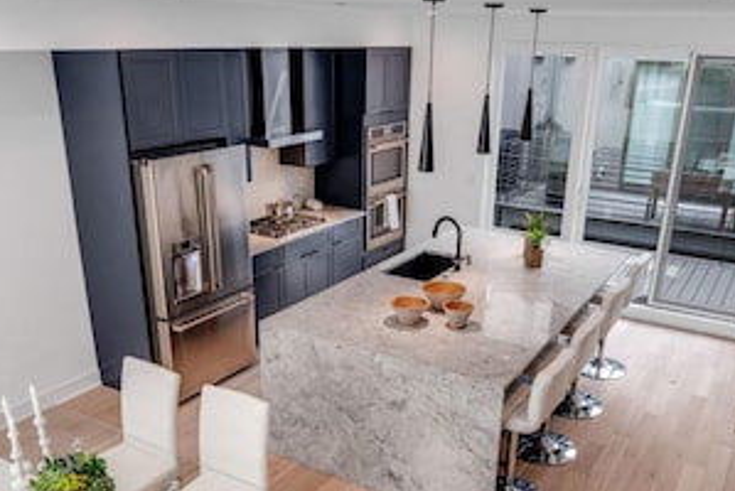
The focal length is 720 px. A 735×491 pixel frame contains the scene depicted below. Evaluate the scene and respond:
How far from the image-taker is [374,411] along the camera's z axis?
160 inches

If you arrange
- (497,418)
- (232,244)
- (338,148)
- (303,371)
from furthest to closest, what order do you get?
(338,148), (232,244), (303,371), (497,418)

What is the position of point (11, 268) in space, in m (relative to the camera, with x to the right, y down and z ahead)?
(-2.30, 0.17, 4.76)

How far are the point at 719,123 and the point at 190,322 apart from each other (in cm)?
477

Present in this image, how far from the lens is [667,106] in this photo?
6.51 metres

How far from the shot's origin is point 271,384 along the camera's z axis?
4.46 meters

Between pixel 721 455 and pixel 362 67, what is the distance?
426 centimetres

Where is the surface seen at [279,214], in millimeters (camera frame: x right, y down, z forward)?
(-776, -242, 6469)

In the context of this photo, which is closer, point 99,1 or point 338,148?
point 99,1

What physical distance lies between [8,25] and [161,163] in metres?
1.11

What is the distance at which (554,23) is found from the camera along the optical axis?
6707 millimetres

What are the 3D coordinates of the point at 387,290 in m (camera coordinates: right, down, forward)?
(0.14, 0.32, 4.82)

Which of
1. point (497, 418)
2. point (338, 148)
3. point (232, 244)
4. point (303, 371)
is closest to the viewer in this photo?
point (497, 418)

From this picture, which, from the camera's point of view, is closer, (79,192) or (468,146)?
(79,192)

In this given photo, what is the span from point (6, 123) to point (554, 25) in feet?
15.1

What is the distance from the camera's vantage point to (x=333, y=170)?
273 inches

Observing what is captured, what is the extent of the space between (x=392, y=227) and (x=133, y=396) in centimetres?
408

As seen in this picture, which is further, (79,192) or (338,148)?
(338,148)

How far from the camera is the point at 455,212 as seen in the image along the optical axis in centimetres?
755

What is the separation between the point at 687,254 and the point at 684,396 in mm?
2740

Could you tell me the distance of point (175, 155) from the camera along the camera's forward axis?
484cm

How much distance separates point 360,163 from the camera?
674cm

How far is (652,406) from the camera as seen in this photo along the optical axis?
17.2 feet
